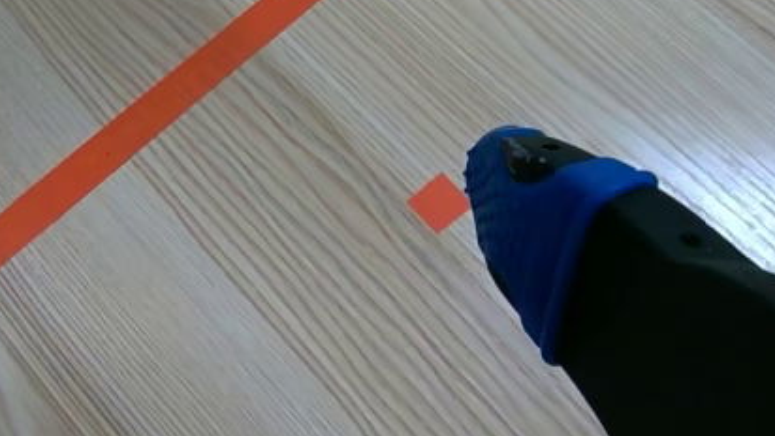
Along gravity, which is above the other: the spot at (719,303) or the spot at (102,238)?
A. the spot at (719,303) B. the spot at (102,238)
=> A
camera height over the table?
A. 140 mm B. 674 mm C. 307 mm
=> C
